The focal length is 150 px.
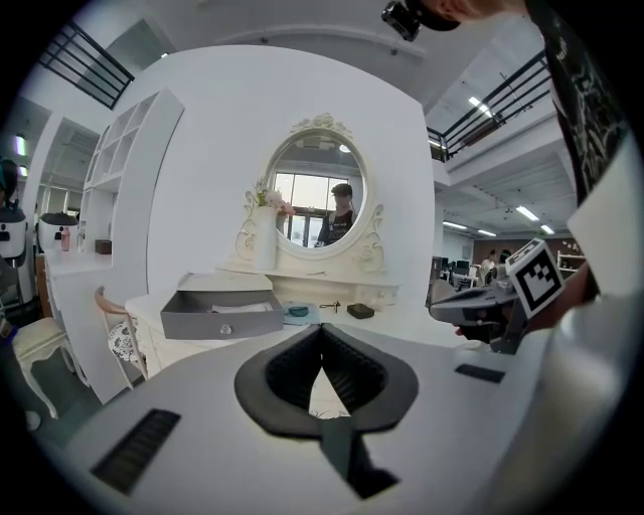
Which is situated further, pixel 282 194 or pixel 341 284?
pixel 282 194

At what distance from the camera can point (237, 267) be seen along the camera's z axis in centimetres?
55.7

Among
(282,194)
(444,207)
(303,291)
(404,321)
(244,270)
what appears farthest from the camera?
(444,207)

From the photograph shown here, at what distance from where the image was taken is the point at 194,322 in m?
0.212

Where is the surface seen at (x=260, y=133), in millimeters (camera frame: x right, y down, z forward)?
(-300, -602, 599)

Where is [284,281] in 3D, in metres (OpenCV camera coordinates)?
(-0.148, 0.104, 0.592)

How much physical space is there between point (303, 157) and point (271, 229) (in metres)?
0.398

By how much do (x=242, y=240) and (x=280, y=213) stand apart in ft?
0.687

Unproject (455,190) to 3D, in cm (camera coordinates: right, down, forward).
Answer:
(273.4, -132.2, 236.1)

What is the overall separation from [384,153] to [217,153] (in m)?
0.851

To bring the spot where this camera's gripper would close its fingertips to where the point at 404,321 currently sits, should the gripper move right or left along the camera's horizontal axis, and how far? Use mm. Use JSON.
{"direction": "right", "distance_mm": 246}

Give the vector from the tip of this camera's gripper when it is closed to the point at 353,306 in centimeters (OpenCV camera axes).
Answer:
(9.6, 11.0, 35.4)

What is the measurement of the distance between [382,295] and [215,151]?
1.051 m

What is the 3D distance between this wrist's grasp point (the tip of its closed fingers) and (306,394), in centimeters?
5.4

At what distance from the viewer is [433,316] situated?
191mm

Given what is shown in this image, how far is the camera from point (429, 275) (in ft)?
2.335

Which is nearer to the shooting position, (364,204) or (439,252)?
(364,204)

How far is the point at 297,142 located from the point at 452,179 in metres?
3.140

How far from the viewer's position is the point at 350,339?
0.084 m

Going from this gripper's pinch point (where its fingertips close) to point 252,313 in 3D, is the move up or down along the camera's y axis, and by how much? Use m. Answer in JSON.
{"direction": "down", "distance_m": 0.059}

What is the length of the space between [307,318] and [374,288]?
28.3 centimetres

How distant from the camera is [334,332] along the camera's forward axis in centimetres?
9.4

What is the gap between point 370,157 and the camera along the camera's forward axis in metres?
0.624

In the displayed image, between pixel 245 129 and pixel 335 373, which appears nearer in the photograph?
pixel 335 373

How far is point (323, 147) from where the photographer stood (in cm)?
64.7

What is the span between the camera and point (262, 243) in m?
0.547

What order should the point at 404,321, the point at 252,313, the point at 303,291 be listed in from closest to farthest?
the point at 252,313, the point at 404,321, the point at 303,291
